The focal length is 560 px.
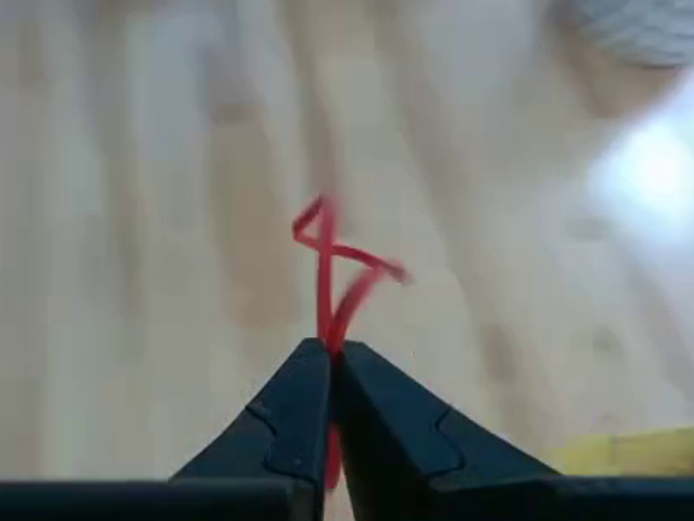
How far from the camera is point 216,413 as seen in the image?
26.5 centimetres

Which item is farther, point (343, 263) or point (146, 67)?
point (146, 67)

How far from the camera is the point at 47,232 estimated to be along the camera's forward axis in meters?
0.29

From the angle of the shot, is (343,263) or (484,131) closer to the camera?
(343,263)

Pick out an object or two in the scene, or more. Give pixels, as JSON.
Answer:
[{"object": "red rubber band", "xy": [329, 312]}]

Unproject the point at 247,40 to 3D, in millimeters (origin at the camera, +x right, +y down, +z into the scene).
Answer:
(-70, -154, 388)

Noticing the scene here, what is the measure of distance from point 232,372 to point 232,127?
159mm

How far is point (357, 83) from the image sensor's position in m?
0.39

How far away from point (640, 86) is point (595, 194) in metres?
0.12

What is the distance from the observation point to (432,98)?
15.62 inches

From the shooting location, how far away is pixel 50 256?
28.3cm

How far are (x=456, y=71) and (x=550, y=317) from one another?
0.19m

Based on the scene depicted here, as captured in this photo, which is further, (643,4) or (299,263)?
(643,4)

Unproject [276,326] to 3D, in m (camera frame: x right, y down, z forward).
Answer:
(-0.038, 0.035, 0.293)

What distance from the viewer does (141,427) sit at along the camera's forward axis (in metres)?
0.25

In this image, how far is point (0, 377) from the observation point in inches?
9.82

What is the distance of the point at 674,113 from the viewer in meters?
0.44

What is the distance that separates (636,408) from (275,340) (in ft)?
0.65
